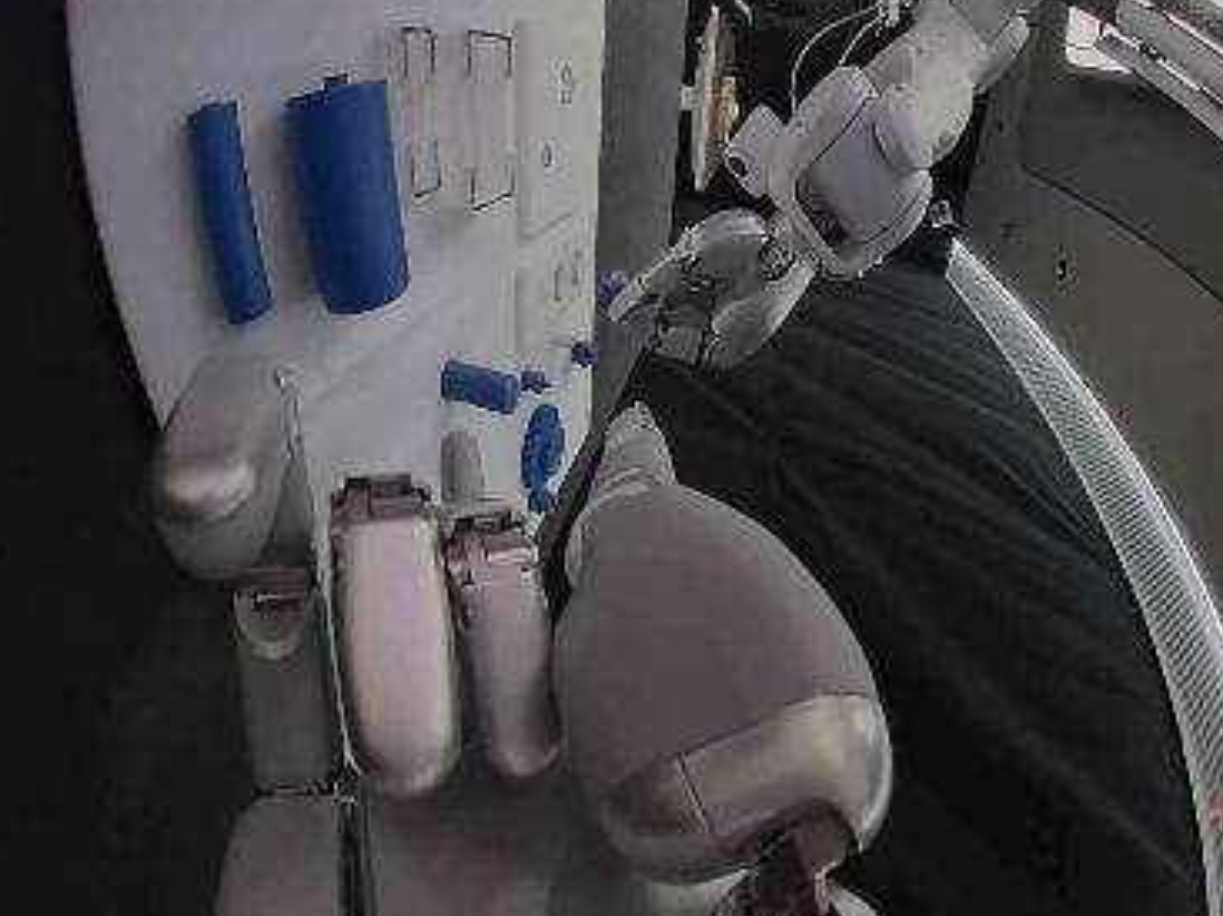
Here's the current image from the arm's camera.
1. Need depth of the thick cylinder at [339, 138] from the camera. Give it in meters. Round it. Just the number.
0.11
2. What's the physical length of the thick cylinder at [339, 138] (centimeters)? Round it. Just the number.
6
